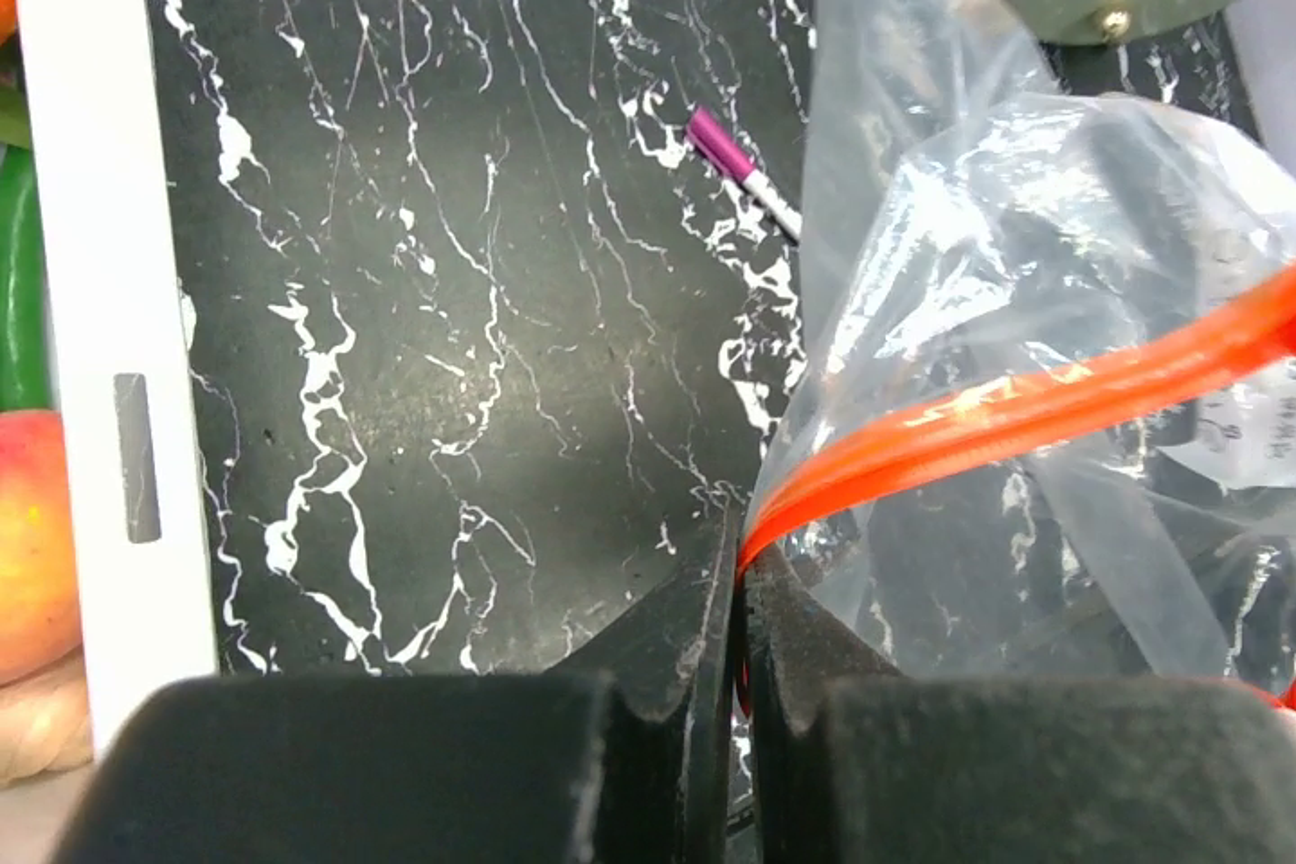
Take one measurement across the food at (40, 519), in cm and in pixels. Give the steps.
Physical size ≈ 7.3 cm
Endpoints: (40, 411), (40, 666)
Apparent size = 666 - 411 = 255 px
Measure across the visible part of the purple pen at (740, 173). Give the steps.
Physical size ≈ 8.2 cm
Endpoints: (691, 117), (798, 238)
Apparent size = sqrt((798 - 691)^2 + (238 - 117)^2) = 162 px
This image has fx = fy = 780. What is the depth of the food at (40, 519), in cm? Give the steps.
Depth = focal length * physical size / apparent size = 780 * 7.3 / 255 = 22.3 cm
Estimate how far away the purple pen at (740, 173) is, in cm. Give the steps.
Depth = focal length * physical size / apparent size = 780 * 8.2 / 162 = 39.5 cm
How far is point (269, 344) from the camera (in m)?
0.309
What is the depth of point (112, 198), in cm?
17.1
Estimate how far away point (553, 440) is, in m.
0.355
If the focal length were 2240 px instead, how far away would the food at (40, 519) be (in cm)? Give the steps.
Depth = focal length * physical size / apparent size = 2240 * 7.3 / 255 = 64.1 cm
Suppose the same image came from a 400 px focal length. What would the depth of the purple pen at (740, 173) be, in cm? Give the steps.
Depth = focal length * physical size / apparent size = 400 * 8.2 / 162 = 20.2 cm
